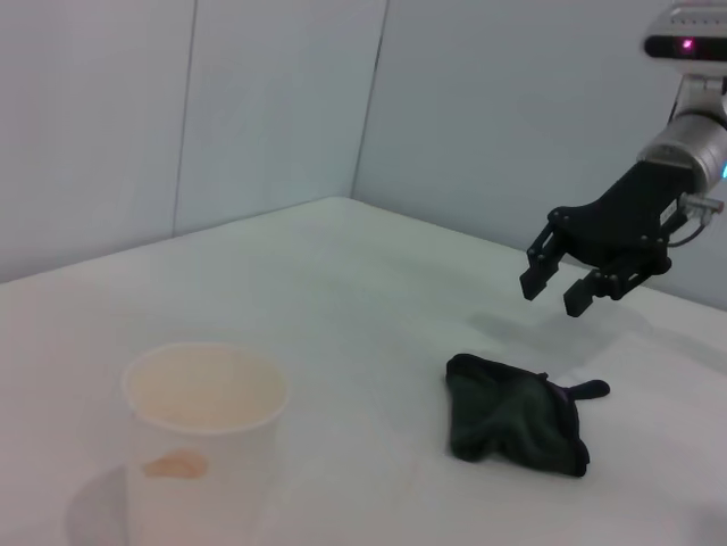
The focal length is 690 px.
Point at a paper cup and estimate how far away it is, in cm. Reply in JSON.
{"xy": [206, 400], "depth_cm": 32.4}
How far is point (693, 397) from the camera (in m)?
0.586
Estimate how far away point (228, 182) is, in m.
0.765
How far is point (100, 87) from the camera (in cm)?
57.2
